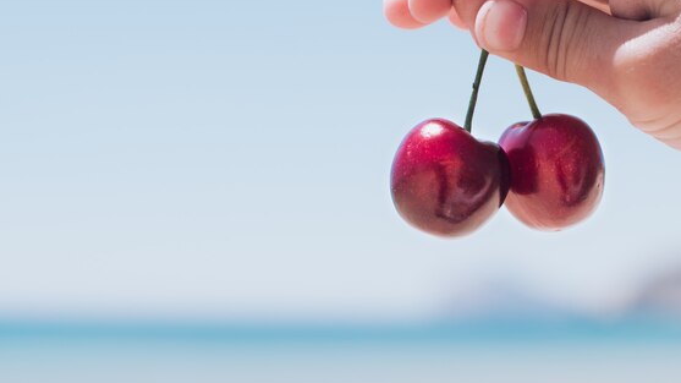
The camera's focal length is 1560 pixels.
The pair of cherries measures 5 centimeters across.
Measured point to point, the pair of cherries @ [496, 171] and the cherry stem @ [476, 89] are 2 centimeters apart.
